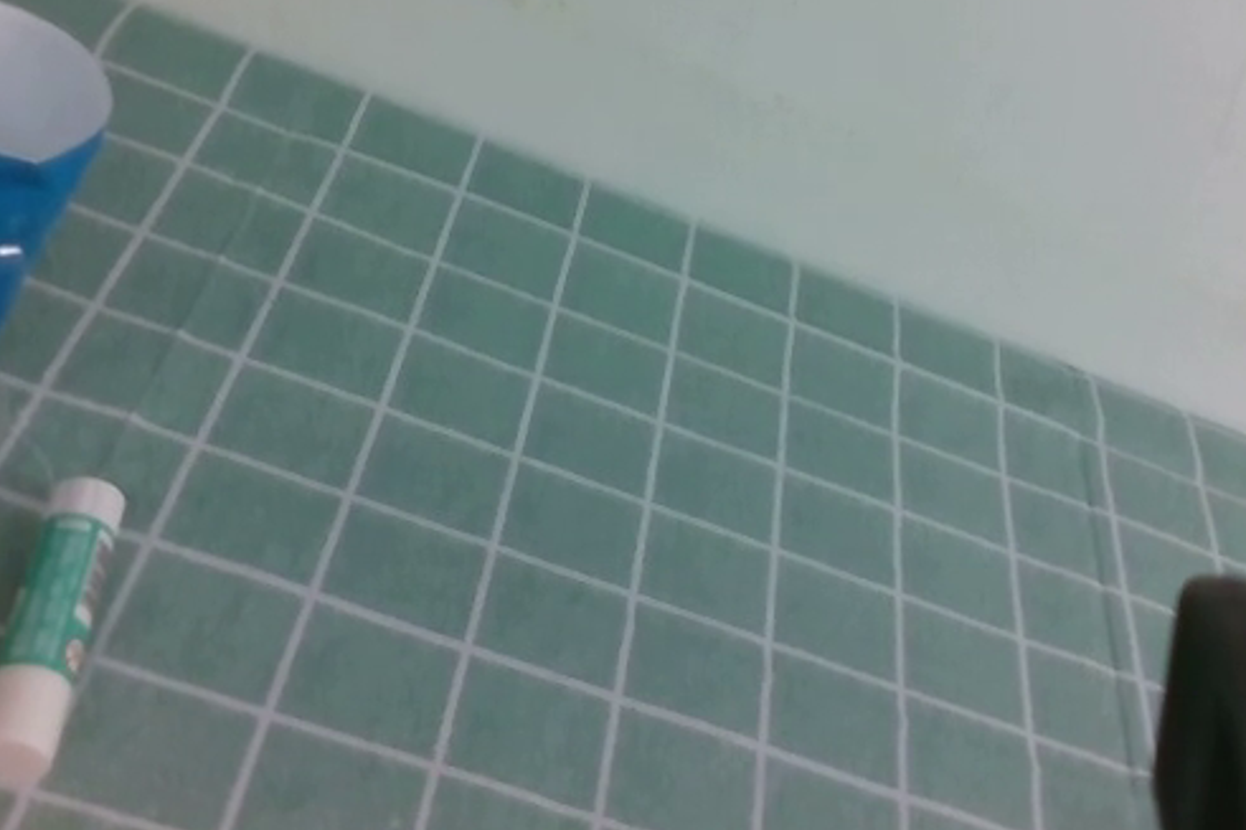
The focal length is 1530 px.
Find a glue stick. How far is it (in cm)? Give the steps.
Pixel: (24, 706)
Edges: (12, 620), (84, 644)
Span in pixels = √((84 − 12)² + (644 − 620)²) = 76 px
True span ≈ 1.9 cm
Depth = focal length × true span / span in pixels = 1530 × 1.9 / 76 = 38.2 cm
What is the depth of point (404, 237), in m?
0.590
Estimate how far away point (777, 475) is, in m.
0.575
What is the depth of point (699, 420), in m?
0.581
